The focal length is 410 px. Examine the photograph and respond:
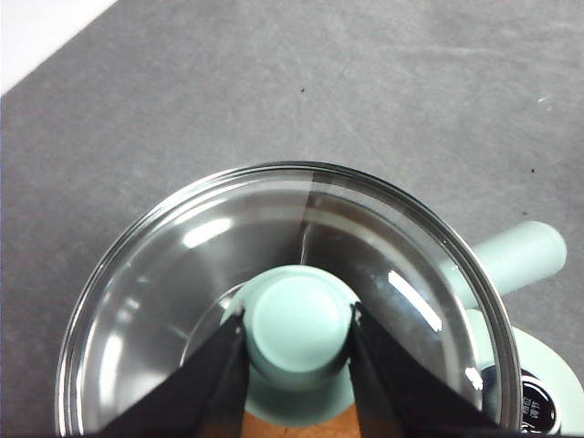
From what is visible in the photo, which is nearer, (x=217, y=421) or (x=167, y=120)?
(x=217, y=421)

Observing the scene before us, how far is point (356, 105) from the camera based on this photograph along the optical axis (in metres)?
0.438

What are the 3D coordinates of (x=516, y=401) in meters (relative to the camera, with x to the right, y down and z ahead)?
(0.076, 0.064, 0.146)

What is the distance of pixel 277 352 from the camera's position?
0.355 feet

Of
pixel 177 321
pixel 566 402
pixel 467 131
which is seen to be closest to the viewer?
pixel 177 321

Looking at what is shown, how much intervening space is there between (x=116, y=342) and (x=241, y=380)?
0.080 meters

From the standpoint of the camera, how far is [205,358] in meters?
0.091

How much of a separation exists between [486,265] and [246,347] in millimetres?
156

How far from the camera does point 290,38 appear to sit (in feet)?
1.619

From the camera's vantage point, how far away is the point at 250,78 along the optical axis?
45.7cm

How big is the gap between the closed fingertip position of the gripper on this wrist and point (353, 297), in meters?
0.017

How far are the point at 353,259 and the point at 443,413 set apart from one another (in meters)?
0.117

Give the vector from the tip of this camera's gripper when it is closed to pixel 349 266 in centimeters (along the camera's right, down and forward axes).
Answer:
(2.2, -0.8, 6.3)

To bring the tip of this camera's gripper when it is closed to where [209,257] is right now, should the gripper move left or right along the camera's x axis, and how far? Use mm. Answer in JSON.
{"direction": "left", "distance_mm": 42}

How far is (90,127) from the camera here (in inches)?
16.40

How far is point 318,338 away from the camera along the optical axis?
110 millimetres

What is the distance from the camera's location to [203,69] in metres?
0.463

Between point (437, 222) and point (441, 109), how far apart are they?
0.980 feet

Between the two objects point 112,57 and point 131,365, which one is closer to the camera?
point 131,365

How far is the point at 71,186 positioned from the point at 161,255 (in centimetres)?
25.6

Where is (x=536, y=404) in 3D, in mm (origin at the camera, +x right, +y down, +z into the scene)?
(127, 99, 223)

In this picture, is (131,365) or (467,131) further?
(467,131)

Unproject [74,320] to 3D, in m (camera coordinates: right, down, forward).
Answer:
(-0.082, 0.037, 0.152)

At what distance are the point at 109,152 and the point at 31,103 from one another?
11.6cm

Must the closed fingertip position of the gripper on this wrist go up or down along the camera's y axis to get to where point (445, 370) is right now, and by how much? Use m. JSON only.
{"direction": "down", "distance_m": 0.030}

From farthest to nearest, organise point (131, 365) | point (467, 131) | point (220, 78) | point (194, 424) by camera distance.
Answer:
point (220, 78) > point (467, 131) > point (131, 365) > point (194, 424)

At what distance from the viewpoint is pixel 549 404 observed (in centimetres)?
22.3
